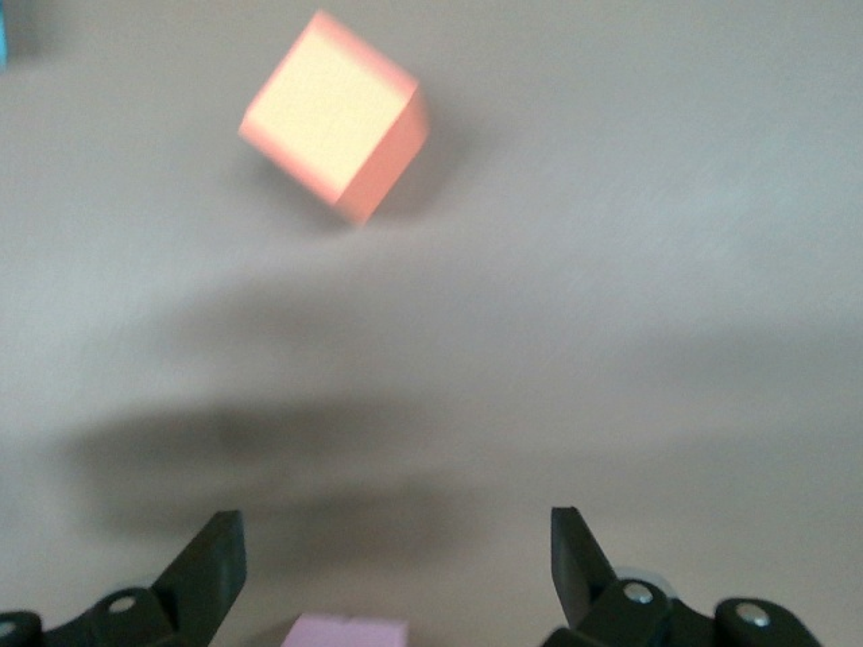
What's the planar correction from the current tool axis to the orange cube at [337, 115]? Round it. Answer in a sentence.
The end effector points straight at the orange cube at [337, 115] after shifting 3cm left and 14cm up.
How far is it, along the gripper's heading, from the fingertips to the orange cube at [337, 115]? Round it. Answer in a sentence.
Looking down the gripper's axis, the fingertips are behind the orange cube at [337, 115] by 9cm.
